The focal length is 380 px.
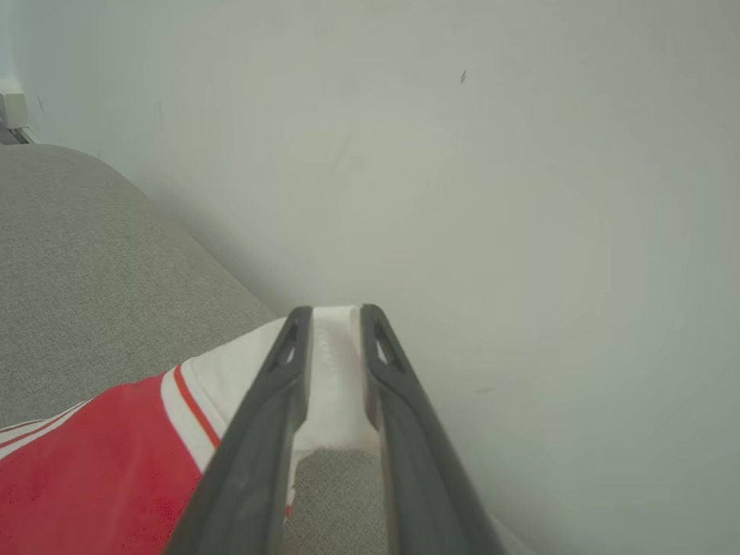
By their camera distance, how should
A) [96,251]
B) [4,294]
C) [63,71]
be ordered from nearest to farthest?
[4,294], [96,251], [63,71]

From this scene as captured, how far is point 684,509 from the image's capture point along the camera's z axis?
0.949 feet

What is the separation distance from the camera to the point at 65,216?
1.216ft

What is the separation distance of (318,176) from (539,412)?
1.065 feet

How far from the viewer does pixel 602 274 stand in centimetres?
29.0

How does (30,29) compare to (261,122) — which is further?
(30,29)

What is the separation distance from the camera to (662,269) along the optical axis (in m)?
0.27

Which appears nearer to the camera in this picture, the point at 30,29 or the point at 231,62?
the point at 231,62

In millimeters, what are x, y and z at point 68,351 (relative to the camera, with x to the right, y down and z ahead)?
(-216, 52, 253)

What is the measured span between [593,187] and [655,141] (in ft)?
0.14

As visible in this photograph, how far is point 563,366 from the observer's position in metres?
0.32

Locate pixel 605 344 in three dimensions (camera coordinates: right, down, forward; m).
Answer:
(0.185, 0.053, 0.300)

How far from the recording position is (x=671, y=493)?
294mm

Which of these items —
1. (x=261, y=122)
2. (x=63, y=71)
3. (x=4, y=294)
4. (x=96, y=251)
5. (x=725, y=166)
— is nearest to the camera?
(x=725, y=166)

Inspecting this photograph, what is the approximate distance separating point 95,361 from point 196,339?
0.07 metres

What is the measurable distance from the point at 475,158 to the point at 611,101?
0.323 feet

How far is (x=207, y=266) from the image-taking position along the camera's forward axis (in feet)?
1.25

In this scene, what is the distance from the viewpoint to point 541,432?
347 millimetres

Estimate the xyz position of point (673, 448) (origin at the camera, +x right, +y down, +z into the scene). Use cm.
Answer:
(23.8, 13.4, 28.9)

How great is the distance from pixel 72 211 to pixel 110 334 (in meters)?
0.19

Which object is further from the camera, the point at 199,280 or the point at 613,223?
the point at 199,280

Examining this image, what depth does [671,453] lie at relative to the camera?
0.29 meters

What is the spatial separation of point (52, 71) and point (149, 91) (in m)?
0.35
